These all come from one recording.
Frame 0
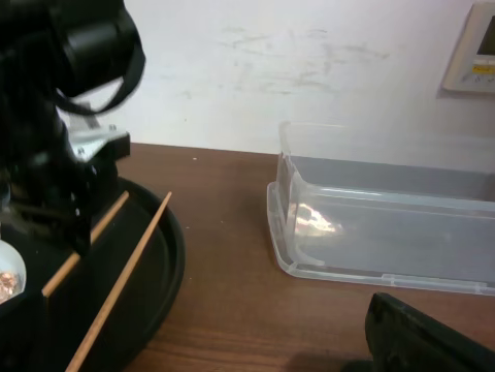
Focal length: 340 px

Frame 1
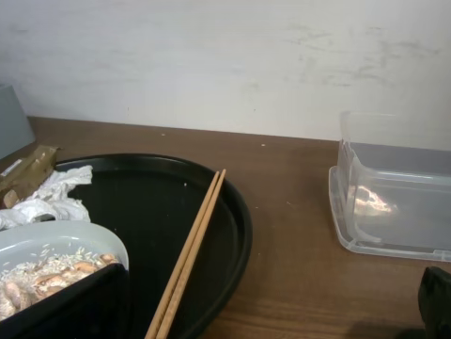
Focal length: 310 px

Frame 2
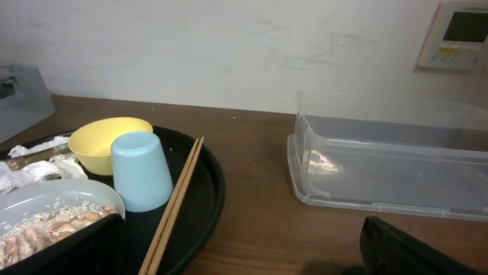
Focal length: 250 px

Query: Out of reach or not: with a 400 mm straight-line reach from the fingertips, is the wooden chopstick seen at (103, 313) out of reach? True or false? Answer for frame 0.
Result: False.
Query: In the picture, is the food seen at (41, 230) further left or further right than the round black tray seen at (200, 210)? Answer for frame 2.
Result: Left.
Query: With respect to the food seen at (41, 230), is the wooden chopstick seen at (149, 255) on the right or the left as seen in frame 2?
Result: Right.
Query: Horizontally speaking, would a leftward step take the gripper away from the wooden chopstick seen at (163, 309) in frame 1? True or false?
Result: False.
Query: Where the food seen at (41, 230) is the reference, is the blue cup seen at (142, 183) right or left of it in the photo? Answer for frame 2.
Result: Right.
